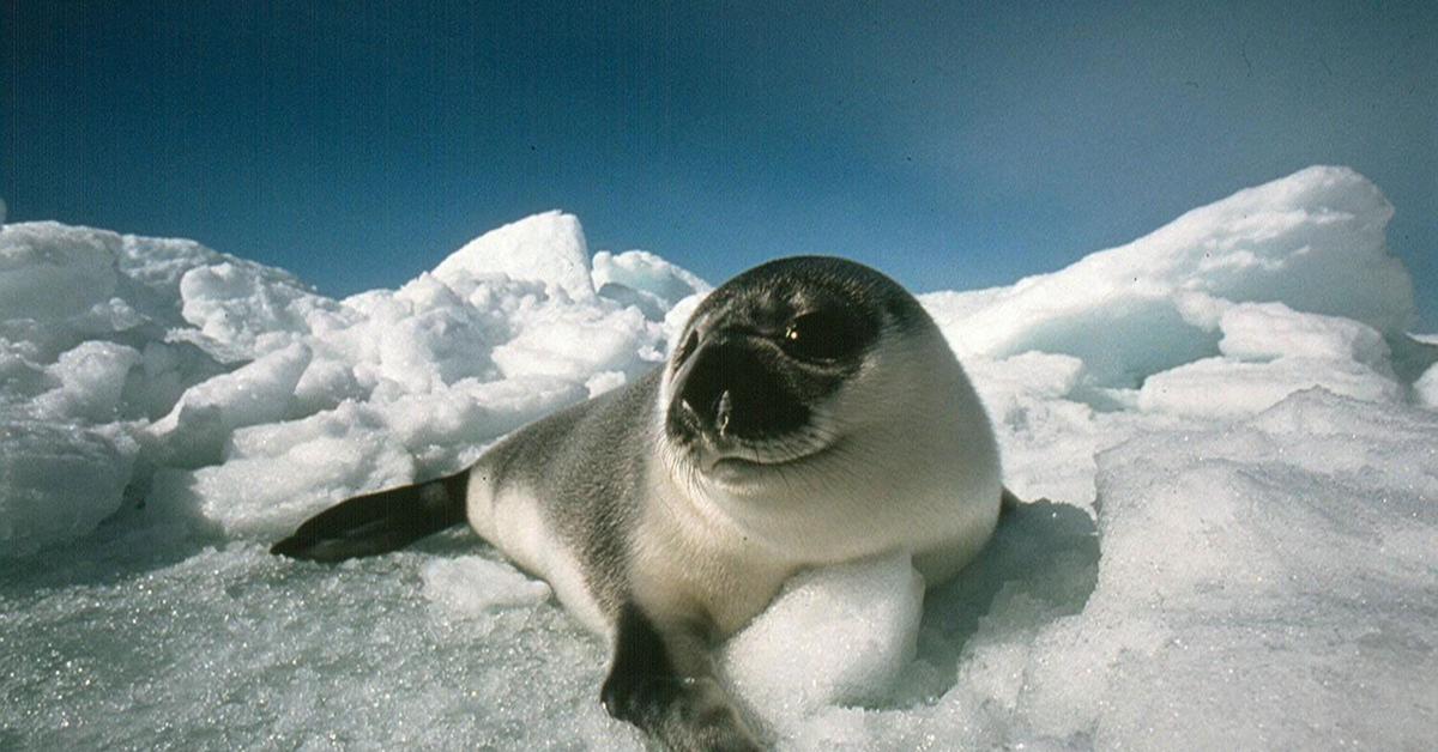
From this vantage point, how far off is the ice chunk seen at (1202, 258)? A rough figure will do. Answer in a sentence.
Its depth is about 1.8 m.
